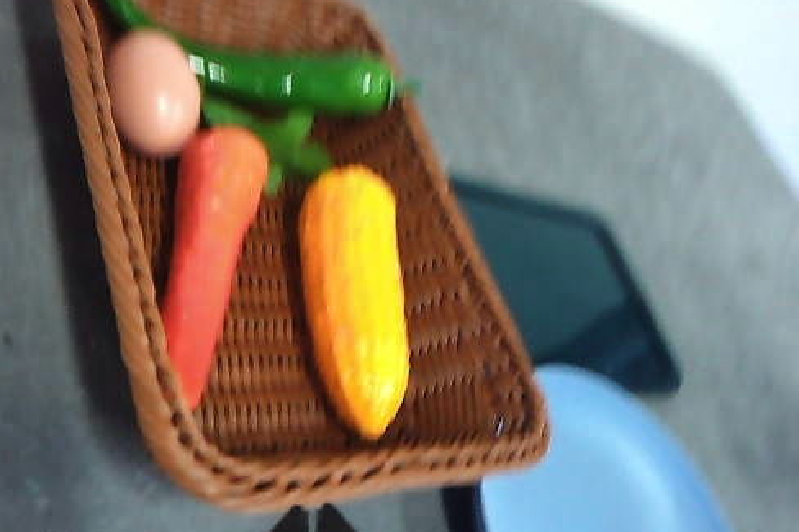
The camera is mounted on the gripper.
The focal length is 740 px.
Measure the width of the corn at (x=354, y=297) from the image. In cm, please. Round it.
5 cm
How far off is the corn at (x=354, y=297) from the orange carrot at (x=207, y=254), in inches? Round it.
3 in
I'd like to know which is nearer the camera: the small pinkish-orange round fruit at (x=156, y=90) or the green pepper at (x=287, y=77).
The small pinkish-orange round fruit
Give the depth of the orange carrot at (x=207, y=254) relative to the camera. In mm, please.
307 mm
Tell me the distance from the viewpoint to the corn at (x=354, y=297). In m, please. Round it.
0.33 m
